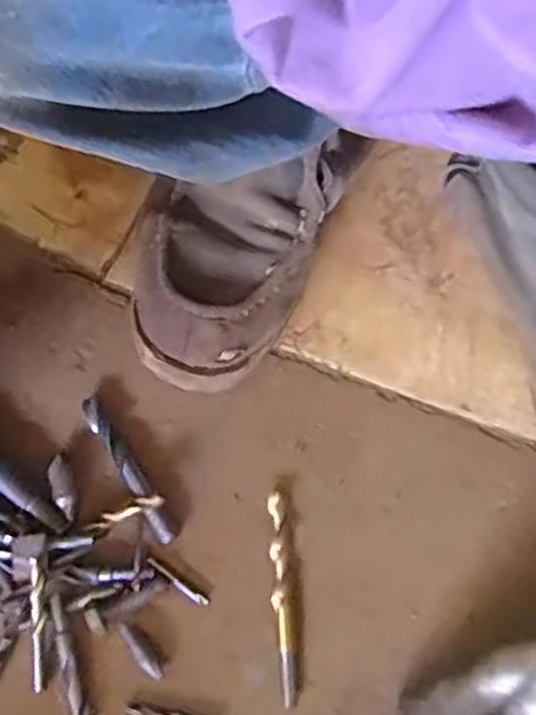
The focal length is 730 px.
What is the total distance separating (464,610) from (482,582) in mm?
21

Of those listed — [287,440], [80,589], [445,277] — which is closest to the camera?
[80,589]

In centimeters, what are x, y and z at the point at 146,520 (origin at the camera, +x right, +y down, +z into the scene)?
(-7.5, 10.1, 44.0)

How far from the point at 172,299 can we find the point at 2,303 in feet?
0.45

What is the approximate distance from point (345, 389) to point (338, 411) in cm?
1.7

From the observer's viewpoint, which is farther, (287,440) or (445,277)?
(445,277)

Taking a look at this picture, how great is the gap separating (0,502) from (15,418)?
0.209 ft

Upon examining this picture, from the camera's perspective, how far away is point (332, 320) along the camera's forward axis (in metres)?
0.51

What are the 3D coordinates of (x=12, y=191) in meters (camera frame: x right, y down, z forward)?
(-0.188, -0.121, 0.540)

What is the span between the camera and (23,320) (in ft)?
1.63

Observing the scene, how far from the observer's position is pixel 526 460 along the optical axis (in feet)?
1.58

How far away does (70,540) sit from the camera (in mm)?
431

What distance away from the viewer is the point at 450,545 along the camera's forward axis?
458mm

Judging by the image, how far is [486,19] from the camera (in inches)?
7.54

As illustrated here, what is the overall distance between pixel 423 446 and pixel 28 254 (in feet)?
1.00

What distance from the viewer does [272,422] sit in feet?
1.57

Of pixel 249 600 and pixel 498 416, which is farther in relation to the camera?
pixel 498 416

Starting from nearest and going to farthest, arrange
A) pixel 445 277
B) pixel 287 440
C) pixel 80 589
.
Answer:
pixel 80 589
pixel 287 440
pixel 445 277

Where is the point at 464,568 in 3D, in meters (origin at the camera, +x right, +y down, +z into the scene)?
(0.122, 0.132, 0.454)

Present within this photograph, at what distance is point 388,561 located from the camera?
1.481ft

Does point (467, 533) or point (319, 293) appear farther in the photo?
point (319, 293)

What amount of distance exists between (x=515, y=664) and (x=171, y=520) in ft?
0.69

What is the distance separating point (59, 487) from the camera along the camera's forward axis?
0.44 m
